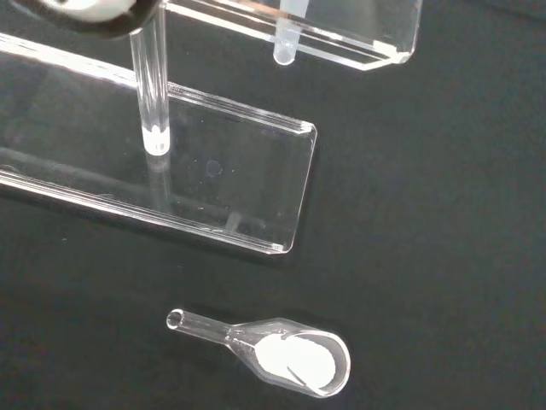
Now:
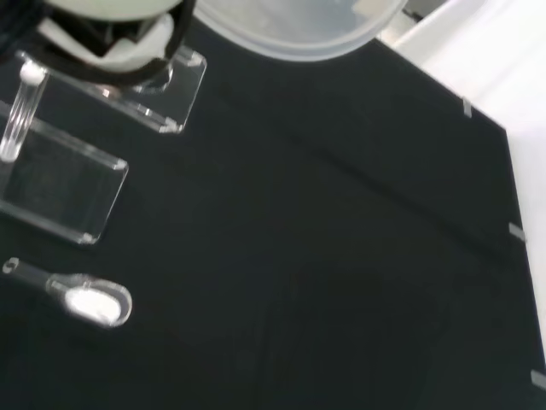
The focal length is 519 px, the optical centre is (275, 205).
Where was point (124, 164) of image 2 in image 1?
[310, 127]
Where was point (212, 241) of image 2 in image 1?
[457, 224]
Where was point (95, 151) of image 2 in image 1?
[269, 115]
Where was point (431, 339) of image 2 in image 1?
out of view
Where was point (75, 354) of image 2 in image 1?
out of view
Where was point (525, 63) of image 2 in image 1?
out of view
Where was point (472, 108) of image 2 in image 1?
out of view
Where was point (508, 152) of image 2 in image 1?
out of view
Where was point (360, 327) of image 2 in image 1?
out of view
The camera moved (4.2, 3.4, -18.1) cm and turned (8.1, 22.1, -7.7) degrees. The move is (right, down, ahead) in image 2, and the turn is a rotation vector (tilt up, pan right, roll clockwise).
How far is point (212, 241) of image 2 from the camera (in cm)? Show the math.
Same point in image 1: (457, 224)
Lens distortion: small
With the camera's turn undone = (457, 224) rotated by (-8.1, -22.1, 7.7) degrees = (242, 306)
Disparity in y = 306 − 241 = 65 px
Pixels from centre = 306 − 205 = 101 px
Depth = (focal length × move down − pixels from centre × move ahead) ÷ disparity = (519 × 3.4 − 101 × (-18.1)) ÷ 65 = (1764.6 − (-1828.1)) ÷ 65 = 3592.7 ÷ 65 = 55.3 cm
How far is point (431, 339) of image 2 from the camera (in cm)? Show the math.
Same point in image 1: out of view, so can't triangulate
Depth ≈ 68.0 cm
